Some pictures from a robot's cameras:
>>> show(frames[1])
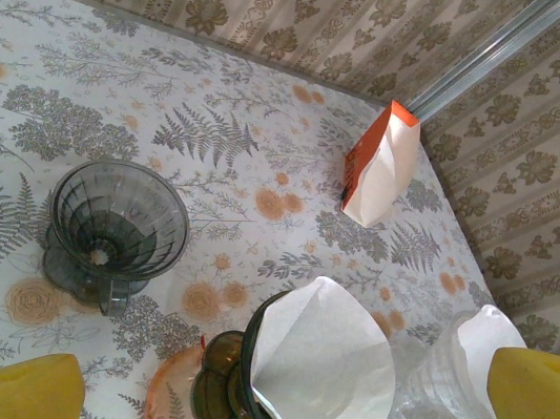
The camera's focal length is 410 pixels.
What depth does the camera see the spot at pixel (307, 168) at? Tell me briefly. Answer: 62 cm.
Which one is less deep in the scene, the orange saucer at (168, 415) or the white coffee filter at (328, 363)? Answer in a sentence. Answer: Pretty sure it's the white coffee filter.
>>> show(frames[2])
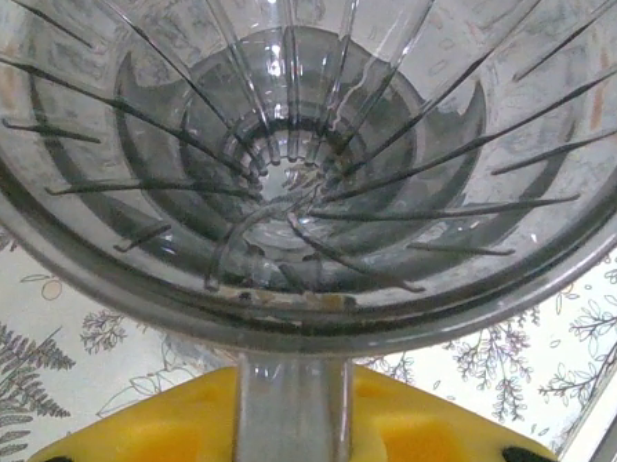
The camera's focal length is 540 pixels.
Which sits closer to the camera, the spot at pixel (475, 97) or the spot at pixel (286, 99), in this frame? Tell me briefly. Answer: Looks like the spot at pixel (475, 97).
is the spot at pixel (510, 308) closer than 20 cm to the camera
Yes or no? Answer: yes
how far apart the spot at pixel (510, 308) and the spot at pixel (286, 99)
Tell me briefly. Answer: 10 cm
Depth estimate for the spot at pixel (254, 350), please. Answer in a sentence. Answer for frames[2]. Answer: I'd estimate 6 cm.
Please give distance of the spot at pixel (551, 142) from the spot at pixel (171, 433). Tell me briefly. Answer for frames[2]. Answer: Approximately 8 cm.
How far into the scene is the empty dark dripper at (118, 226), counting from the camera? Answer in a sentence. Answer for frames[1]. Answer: I'd say 37 cm.
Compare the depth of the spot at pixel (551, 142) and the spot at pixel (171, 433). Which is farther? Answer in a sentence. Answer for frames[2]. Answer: The spot at pixel (551, 142) is further away.
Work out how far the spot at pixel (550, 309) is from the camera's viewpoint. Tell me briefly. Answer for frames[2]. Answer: 25 cm or so.
